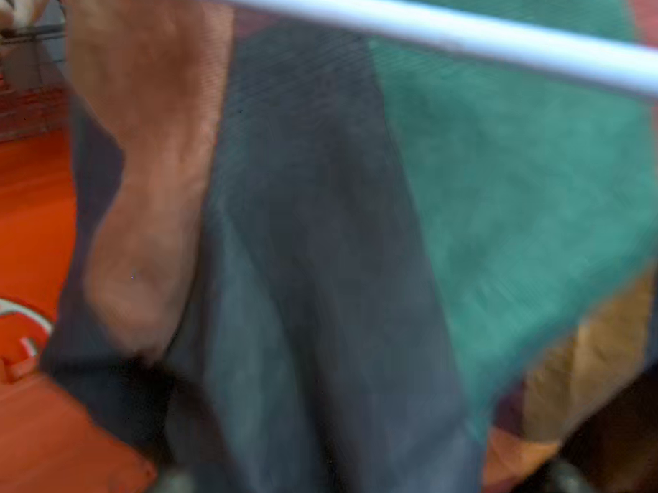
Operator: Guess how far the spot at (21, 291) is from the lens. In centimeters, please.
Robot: That's 42.9 cm.
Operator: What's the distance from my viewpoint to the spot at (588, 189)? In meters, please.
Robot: Roughly 0.074 m.
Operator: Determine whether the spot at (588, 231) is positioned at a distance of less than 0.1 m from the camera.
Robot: yes
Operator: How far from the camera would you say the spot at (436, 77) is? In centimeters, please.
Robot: Somewhere near 7.0 cm.
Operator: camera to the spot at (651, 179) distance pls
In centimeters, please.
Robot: 7.2 cm from the camera.
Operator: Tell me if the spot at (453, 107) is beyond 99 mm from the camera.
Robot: no
